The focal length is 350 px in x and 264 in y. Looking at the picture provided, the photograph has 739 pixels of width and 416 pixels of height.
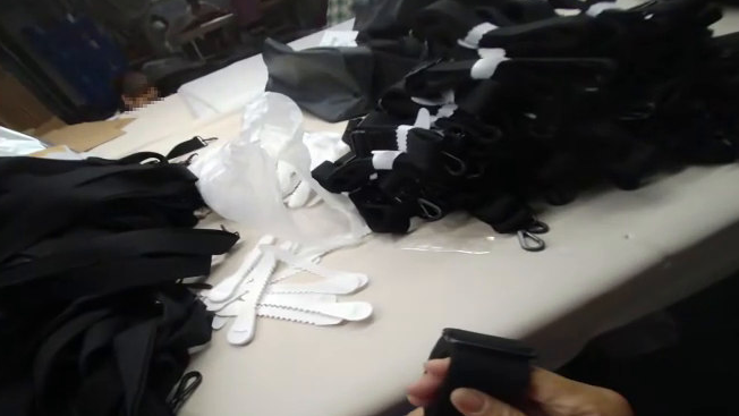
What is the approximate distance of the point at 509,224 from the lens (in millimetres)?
463

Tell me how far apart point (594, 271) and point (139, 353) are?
0.469 metres

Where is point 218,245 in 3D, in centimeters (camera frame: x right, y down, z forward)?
(-22.1, 7.1, 48.8)

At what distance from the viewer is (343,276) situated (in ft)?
1.391

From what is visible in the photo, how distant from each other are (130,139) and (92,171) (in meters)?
0.854

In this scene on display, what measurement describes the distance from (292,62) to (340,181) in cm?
62.4

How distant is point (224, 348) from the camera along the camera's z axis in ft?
1.147

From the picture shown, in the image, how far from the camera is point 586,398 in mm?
184

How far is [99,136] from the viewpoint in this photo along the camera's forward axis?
1233 mm

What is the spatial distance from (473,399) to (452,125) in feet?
1.262

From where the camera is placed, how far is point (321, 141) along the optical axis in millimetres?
700

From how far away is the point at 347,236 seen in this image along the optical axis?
18.99 inches

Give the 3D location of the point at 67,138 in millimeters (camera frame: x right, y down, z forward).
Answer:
(-1200, -381, 1285)

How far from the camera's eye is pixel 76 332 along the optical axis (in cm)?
29.2

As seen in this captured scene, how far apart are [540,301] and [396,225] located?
19.4cm

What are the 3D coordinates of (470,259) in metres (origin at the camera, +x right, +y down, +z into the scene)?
(0.113, 0.081, 0.431)

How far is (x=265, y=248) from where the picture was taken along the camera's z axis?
479 millimetres
